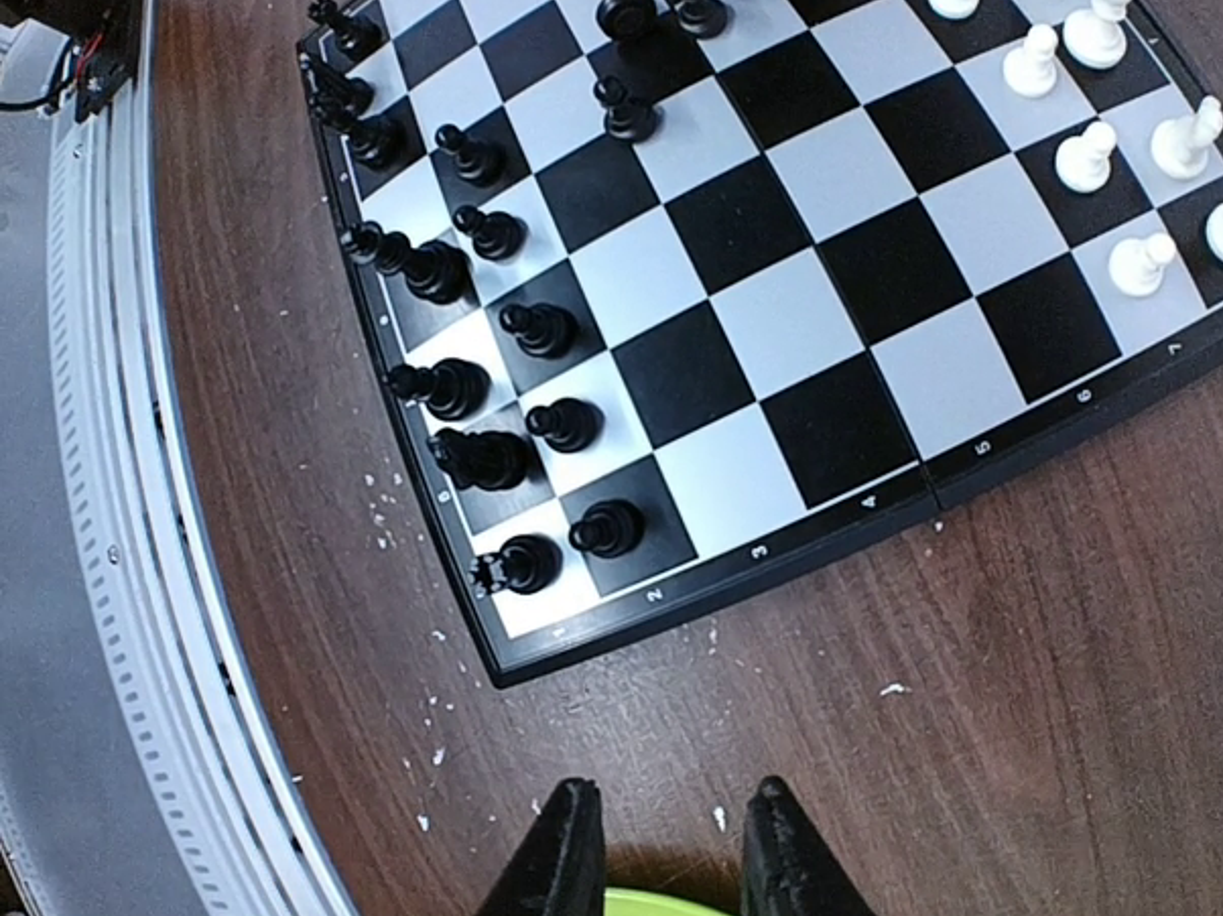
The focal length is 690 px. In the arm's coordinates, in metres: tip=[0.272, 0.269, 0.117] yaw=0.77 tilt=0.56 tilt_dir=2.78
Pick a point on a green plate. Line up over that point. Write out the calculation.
Green plate: at (630, 908)
Where the gripper would land: (764, 652)
Offset right in the image ≈ -0.041 m
Offset up in the image ≈ -0.091 m
Image right, in the arm's axes = (cos(yaw), sin(yaw)) = (cos(0.77), sin(0.77)) = (0.718, 0.696)
Image up, in the arm's axes = (-sin(yaw), cos(yaw)) = (-0.696, 0.718)
Move = offset right × image right + offset up × image up = -0.041 × (0.718, 0.696) + (-0.091) × (-0.696, 0.718) = (0.034, -0.094) m
Goal = tip + move = (0.272, 0.269) + (0.034, -0.094) = (0.306, 0.175) m
Distance to move = √(0.034² + (-0.094)²) = 0.100 m
Already lined up (within 0.02 m)? 0.100 ≥ 0.02, so no
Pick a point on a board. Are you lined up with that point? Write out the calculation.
Board: at (850, 311)
Where the gripper would land: (764, 652)
Offset right in the image ≈ 0.028 m
Offset up in the image ≈ 0.093 m
Image right, in the arm's axes = (cos(yaw), sin(yaw)) = (cos(0.77), sin(0.77)) = (0.718, 0.696)
Image up, in the arm's axes = (-sin(yaw), cos(yaw)) = (-0.696, 0.718)
Move = offset right × image right + offset up × image up = 0.028 × (0.718, 0.696) + 0.093 × (-0.696, 0.718) = (-0.045, 0.086) m
Goal = tip + move = (0.272, 0.269) + (-0.045, 0.086) = (0.227, 0.355) m
Distance to move = √((-0.045)² + 0.086²) = 0.097 m
Lined up (within 0.02 m)? 0.097 ≥ 0.02, so no
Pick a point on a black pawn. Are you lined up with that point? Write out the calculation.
Black pawn: at (494, 230)
Where the gripper would land: (764, 652)
Offset right in the image ≈ -0.073 m
Offset up in the image ≈ 0.125 m
Image right, in the arm's axes = (cos(yaw), sin(yaw)) = (cos(0.77), sin(0.77)) = (0.718, 0.696)
Image up, in the arm's axes = (-sin(yaw), cos(yaw)) = (-0.696, 0.718)
Move = offset right × image right + offset up × image up = -0.073 × (0.718, 0.696) + 0.125 × (-0.696, 0.718) = (-0.139, 0.039) m
Goal = tip + move = (0.272, 0.269) + (-0.139, 0.039) = (0.133, 0.308) m
Distance to move = √((-0.139)² + 0.039²) = 0.144 m
Lined up (within 0.02 m)? 0.144 ≥ 0.02, so no
